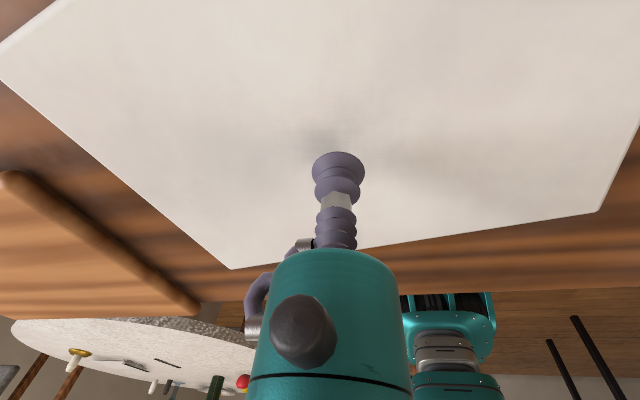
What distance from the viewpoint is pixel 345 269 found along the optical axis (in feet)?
0.221

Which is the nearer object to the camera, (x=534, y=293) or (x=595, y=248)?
(x=595, y=248)

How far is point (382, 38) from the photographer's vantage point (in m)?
0.103

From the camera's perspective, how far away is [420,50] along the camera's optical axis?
0.345 feet

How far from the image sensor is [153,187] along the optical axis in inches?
6.88

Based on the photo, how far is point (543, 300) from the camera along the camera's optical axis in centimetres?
213.5

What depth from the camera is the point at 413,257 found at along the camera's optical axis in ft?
0.773

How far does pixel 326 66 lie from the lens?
0.368 ft

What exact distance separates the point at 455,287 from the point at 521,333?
3.305 m

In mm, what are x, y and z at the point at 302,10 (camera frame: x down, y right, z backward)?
(-71, -7, -99)

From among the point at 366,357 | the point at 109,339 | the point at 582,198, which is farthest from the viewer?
the point at 109,339

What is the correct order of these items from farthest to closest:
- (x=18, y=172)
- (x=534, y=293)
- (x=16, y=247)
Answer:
(x=534, y=293) > (x=16, y=247) > (x=18, y=172)

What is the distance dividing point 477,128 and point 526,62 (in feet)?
0.101

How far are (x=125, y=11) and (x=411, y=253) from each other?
0.236 metres

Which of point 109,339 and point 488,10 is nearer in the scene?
point 488,10

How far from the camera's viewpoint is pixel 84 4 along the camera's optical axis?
0.337 ft

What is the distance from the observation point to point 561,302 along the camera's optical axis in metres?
2.137

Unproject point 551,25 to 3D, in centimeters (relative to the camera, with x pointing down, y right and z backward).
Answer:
(-6.4, 8.4, -9.6)

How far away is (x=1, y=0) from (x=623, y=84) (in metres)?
0.268

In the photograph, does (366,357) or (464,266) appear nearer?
(366,357)

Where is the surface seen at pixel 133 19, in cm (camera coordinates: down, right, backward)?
(-7.2, -7.4, -10.5)

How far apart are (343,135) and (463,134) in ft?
0.194

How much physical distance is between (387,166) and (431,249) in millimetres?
114
